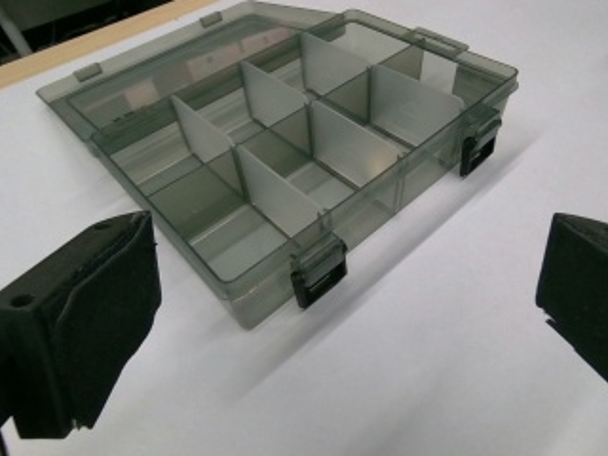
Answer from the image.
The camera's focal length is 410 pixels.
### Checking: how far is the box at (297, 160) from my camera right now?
23.8 cm

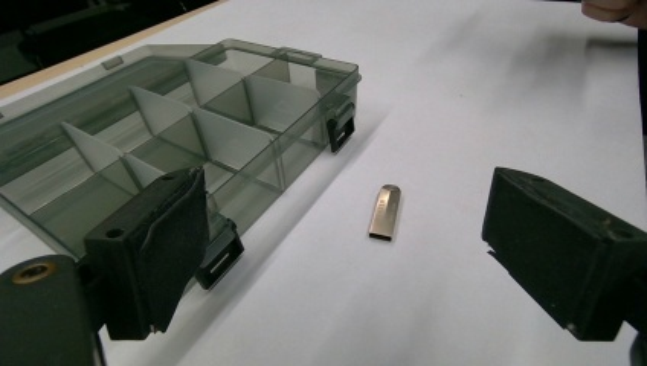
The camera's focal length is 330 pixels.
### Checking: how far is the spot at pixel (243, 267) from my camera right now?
16.8 cm

